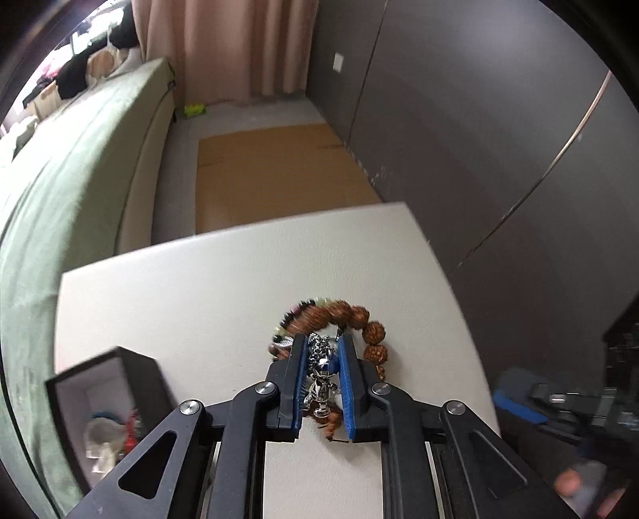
Q1. What's the distance between pixel (395, 108) and pixel (264, 415)? (in inches)
A1. Just about 33.1 inches.

Q2. Can you tell if pixel (298, 68) is more than 20 inches away from the camera? Yes or no?
A2. Yes.

Q3. How much further from the lens than pixel (226, 319) is pixel (398, 214)? (in inches)
A3. It's 2.8 inches deeper.

Q4. From the camera, how far is pixel (298, 165)? (in inches)
A4. It's about 35.5 inches away.

Q5. Need depth of pixel (346, 117) from the camera. (in inches)
A5. About 35.9 inches.

Q6. Where along the depth axis is pixel (395, 108), counting from the camera? (in inches)
A6. The depth is 24.6 inches.

Q7. Estimate the real-world distance between pixel (398, 214) and pixel (226, 319). (in inches)
A7. They're about 8.0 inches apart.

